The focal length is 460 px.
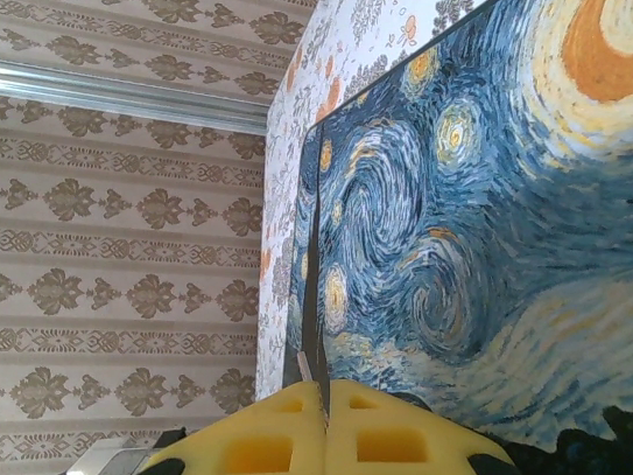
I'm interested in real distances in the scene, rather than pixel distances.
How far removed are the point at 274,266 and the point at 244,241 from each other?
20.1 centimetres

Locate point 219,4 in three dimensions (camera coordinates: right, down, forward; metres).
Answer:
(-0.122, -0.294, 0.566)

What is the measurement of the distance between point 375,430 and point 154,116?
787 millimetres

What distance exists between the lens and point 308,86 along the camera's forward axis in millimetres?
508

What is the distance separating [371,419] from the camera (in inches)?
2.91

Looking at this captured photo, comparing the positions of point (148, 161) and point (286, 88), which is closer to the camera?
point (286, 88)

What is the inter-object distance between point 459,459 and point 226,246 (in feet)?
2.377

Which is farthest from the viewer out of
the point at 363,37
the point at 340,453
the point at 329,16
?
the point at 329,16

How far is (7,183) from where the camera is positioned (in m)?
0.686

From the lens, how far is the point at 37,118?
716 mm

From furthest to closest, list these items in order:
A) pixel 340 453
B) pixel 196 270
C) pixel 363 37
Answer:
1. pixel 196 270
2. pixel 363 37
3. pixel 340 453

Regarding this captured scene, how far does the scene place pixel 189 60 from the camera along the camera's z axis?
2.231 feet

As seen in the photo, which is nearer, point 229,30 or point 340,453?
point 340,453

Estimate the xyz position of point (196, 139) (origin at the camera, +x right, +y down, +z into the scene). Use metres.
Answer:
(-0.209, -0.170, 0.788)

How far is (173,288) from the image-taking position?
72.6 centimetres

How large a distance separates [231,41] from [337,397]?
0.647m

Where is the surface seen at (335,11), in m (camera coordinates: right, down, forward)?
(0.018, -0.218, 0.434)

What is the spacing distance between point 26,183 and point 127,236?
0.169m

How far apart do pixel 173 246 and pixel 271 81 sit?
0.312 metres

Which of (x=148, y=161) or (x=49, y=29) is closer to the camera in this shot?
(x=49, y=29)

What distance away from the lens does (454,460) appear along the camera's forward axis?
62 millimetres

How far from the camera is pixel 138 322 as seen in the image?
701mm

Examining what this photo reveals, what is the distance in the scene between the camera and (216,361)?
722 mm
